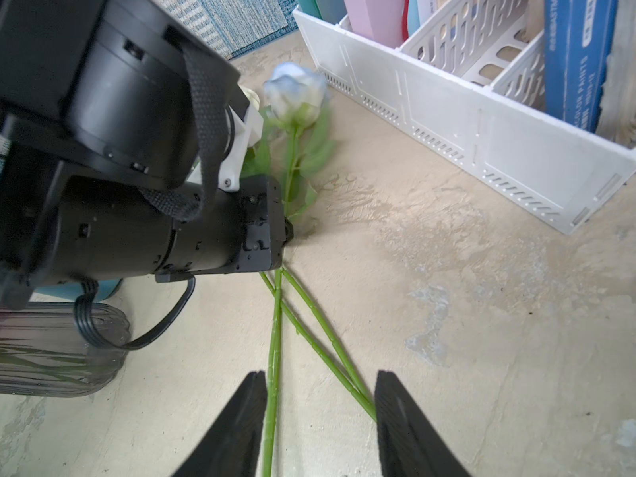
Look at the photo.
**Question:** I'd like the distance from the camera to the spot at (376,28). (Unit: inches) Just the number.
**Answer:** 10

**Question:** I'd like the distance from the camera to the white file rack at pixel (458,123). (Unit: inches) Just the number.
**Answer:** 8

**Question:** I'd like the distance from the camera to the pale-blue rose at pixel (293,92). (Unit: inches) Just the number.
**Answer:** 12

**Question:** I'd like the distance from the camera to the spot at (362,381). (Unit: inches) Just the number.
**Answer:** 9

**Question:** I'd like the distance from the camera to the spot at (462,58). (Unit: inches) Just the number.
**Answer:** 10

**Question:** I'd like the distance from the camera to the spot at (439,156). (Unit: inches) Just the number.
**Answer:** 11

